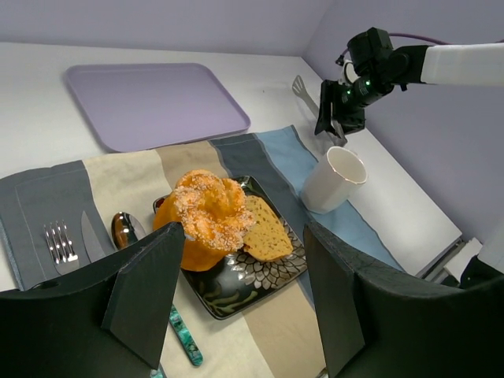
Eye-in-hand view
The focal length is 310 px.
The physical width of the white cup comes out to seventy-seven millimetres.
From where the picture was taken, the black floral plate is about four hundred twenty-four millimetres away.
From the camera's viewpoint, the farther of the lilac tray and the fork at column 65, row 259 is the lilac tray.
Comparing how far the white cup and the big orange ridged pastry are from the camera, the nearer is the big orange ridged pastry.
